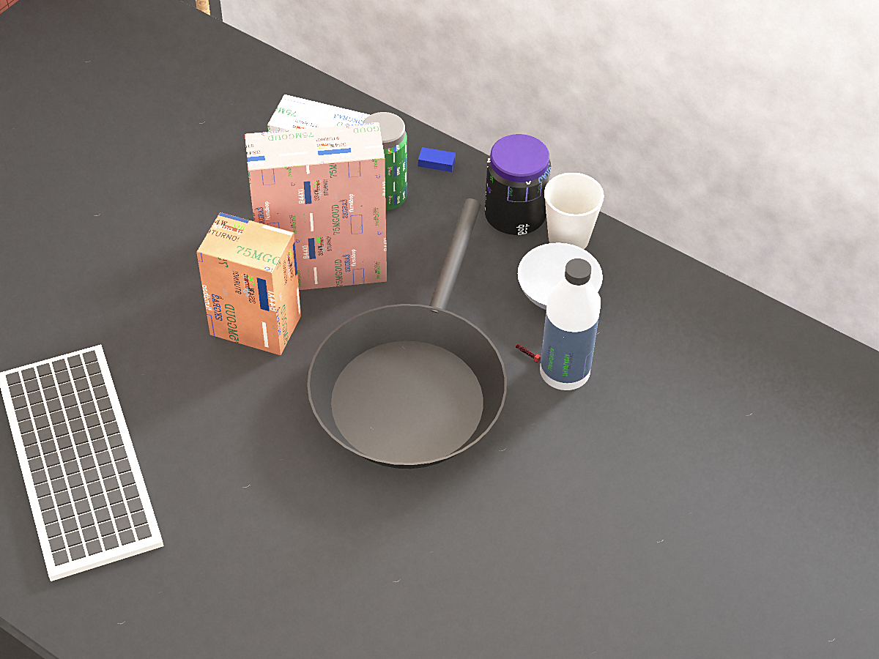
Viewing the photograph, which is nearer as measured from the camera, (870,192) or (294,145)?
(294,145)

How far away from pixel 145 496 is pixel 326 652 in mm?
288

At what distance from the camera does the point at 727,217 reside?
242.6 centimetres

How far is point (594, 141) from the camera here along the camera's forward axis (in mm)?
2490

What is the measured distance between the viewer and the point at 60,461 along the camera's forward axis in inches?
71.72

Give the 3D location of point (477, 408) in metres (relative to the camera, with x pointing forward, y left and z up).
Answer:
(1.890, -0.046, -0.096)

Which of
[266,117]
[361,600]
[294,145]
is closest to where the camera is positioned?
[361,600]

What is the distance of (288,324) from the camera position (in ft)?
6.356

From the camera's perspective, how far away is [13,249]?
2.042 metres

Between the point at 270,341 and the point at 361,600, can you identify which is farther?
the point at 270,341

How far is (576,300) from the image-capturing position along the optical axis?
70.66 inches

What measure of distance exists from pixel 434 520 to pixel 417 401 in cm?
16.8

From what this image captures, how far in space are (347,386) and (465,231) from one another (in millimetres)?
258

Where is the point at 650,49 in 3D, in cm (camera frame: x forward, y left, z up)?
(228.4, -31.0, 41.3)

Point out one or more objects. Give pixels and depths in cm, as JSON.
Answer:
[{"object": "box", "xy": [324, 199], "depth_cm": 187.8}, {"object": "cup", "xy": [572, 208], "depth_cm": 206.1}]

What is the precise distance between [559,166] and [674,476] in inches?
34.25

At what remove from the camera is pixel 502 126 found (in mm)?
2600

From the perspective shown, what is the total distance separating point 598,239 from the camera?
206.8 cm
